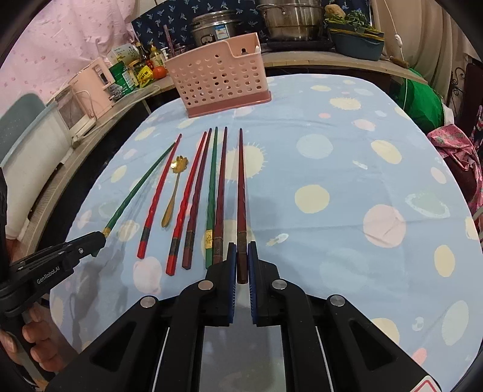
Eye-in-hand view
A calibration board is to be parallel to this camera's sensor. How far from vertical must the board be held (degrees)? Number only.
49

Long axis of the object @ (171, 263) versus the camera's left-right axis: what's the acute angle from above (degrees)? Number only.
74

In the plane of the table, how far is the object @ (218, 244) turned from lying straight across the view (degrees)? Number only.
84

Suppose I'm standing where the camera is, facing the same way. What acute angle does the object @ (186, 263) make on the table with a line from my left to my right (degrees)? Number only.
79

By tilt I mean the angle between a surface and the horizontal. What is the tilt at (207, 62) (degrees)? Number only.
89

